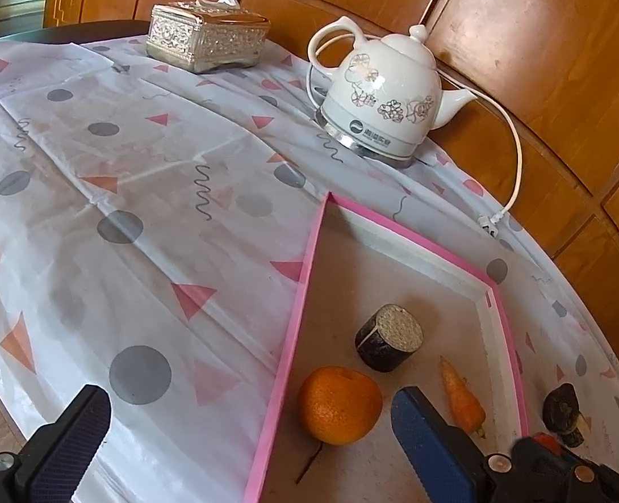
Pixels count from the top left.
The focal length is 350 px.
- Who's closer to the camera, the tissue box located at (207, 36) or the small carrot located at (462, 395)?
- It looks like the small carrot is nearer.
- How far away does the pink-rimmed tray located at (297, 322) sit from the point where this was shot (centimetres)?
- Estimated at 17.0 centimetres.
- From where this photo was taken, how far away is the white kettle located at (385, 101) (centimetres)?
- Depth: 39.8 centimetres.
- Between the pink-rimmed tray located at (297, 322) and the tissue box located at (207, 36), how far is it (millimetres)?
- I'd say 445 millimetres.
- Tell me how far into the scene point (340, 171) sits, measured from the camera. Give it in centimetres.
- That's 36.7 centimetres.
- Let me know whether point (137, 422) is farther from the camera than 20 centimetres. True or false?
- False
